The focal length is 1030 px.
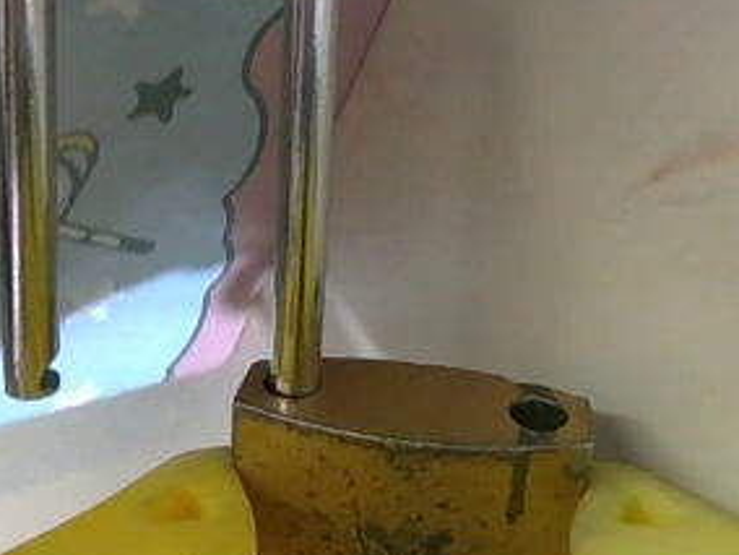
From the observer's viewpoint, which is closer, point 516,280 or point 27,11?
point 27,11

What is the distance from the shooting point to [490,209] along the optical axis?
0.101 meters

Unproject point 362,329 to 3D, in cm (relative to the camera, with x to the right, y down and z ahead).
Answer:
(-0.1, 0.6, 12.1)

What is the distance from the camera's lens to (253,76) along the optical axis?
0.106m

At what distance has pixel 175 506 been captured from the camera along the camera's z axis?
89mm

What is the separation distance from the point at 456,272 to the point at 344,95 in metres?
0.025

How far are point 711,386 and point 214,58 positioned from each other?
0.056 m

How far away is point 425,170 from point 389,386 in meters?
0.026

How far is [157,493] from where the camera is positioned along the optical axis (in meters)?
0.088

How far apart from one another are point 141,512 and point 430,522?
2.3 cm

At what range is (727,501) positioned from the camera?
86 millimetres

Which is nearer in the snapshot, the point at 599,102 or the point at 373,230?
the point at 599,102

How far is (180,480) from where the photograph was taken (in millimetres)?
90

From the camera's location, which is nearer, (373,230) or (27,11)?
(27,11)

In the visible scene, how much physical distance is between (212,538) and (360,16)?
0.056m

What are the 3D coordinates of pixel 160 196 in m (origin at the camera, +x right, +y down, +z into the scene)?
(-0.023, -0.009, 0.111)

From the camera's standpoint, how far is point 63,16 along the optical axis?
0.090 m

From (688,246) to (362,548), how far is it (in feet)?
0.117

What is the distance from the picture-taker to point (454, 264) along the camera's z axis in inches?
4.21

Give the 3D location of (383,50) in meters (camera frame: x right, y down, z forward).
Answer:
(0.002, -0.025, 0.110)

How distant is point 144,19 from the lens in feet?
0.312
